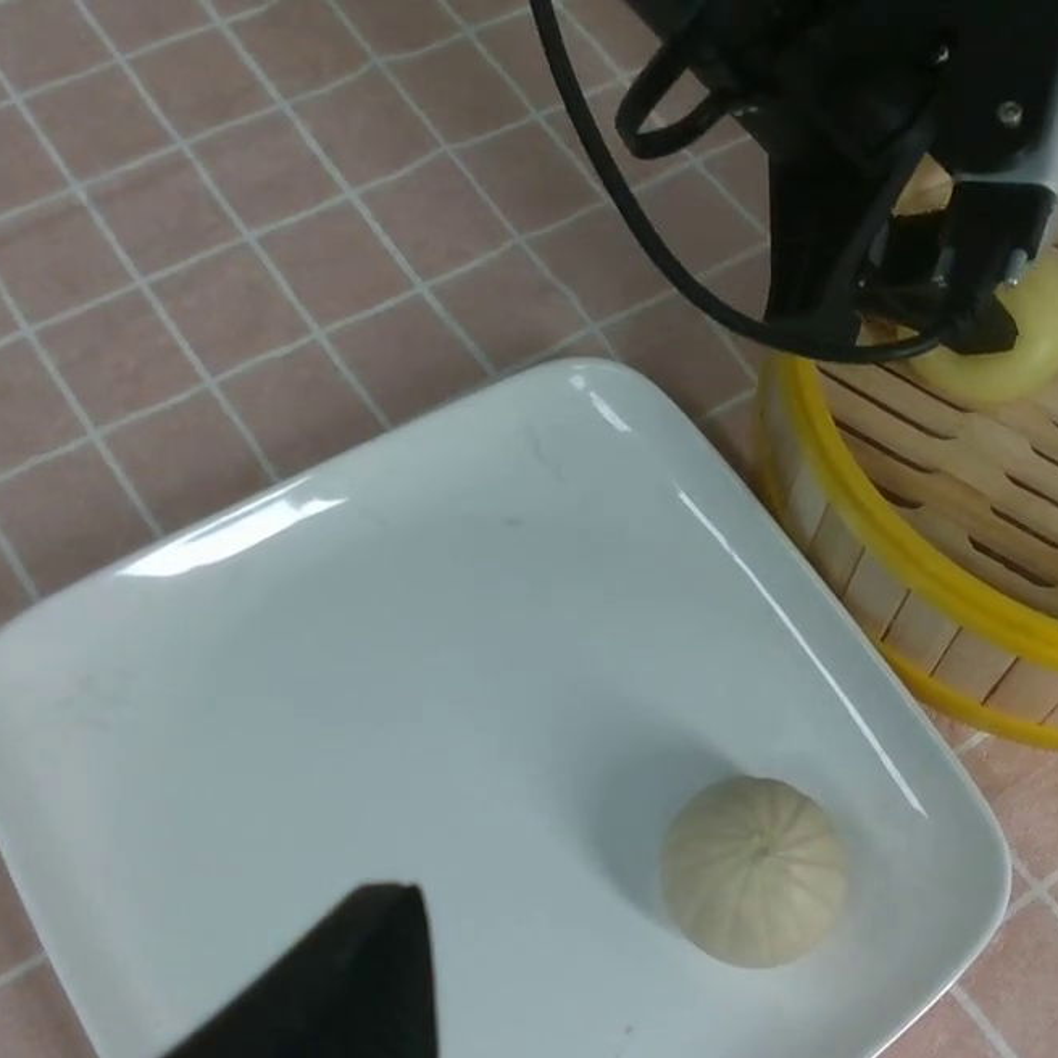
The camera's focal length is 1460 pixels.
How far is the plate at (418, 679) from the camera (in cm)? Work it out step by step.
Actual size ≈ 24.6 cm
Edge pixels: (85, 1029), (869, 645)
Size in the image = √((869 − 85)² + (1029 − 645)²) = 873 px
Distance = focal length × actual size / size in the image = 1460 × 24.6 / 873 = 41.1 cm
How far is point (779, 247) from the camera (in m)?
0.383
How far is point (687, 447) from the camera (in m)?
0.482
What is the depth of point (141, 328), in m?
0.505
